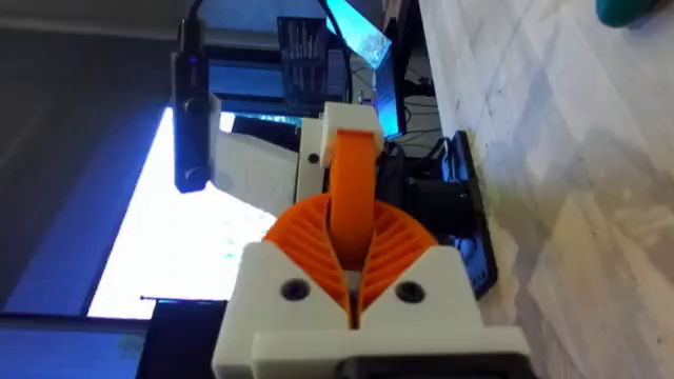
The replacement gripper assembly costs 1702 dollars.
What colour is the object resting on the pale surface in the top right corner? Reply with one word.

Green

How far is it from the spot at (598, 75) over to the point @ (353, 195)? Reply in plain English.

Approximately 20.7 centimetres.

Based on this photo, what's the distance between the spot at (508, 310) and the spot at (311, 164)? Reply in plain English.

~22.4 centimetres

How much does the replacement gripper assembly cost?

1702 dollars

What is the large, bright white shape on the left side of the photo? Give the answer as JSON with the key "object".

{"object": "window"}

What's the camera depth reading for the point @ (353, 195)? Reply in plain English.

Somewhere near 14.4 centimetres.

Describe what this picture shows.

A sideways view from a robot gripper with white and orange parts, beside a pale wood-look surface, with a bright window and computer screens in a dim room behind.

